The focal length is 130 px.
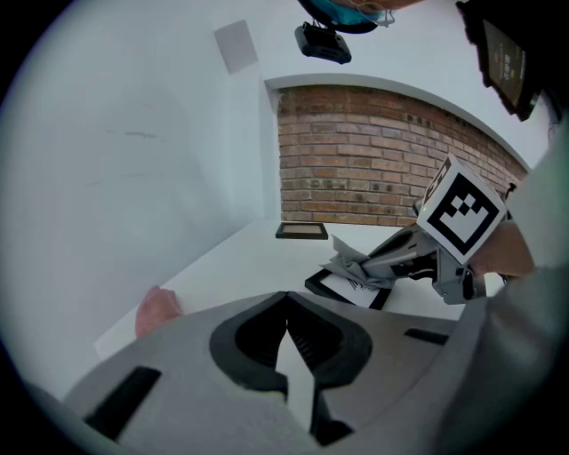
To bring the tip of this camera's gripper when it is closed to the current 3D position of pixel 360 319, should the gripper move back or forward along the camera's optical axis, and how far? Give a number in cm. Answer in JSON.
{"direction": "back", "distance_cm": 5.0}

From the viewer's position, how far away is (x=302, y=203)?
72.0cm

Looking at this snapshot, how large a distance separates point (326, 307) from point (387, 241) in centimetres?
17.8

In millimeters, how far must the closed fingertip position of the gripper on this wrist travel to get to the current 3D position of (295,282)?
113

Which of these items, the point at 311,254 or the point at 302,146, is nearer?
the point at 311,254

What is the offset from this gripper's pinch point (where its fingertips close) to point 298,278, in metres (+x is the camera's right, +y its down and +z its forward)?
(0.016, 0.037, 0.113)

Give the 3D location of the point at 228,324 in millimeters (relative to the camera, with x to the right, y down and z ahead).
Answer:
(-29, 52, 58)

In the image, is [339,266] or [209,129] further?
[209,129]

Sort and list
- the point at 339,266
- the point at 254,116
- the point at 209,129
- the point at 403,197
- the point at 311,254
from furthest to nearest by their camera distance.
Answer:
the point at 403,197 → the point at 254,116 → the point at 209,129 → the point at 311,254 → the point at 339,266

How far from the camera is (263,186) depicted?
54.6 centimetres

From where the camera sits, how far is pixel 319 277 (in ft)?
0.674

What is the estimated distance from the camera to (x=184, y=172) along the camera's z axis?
0.319 m

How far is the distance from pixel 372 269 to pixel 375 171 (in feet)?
2.073

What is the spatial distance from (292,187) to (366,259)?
0.587 meters

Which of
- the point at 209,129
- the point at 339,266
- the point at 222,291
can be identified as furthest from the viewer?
the point at 209,129

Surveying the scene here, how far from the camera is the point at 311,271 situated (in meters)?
0.240

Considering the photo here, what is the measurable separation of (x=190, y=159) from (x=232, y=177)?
0.720ft

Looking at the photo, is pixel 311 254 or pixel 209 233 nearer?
pixel 311 254

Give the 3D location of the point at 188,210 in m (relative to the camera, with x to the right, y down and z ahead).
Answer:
(-0.285, -0.049, 0.345)

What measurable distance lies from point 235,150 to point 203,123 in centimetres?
17.5

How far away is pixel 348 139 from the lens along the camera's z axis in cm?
56.7

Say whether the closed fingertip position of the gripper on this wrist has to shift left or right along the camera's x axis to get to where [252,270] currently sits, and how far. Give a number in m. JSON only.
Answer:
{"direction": "left", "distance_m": 0.070}

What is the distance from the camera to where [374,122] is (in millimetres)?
502

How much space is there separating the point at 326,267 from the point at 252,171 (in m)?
0.470

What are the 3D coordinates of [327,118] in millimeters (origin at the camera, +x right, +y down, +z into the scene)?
(220, -550, 553)

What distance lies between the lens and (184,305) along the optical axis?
0.511 feet

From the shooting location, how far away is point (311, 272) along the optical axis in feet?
0.777
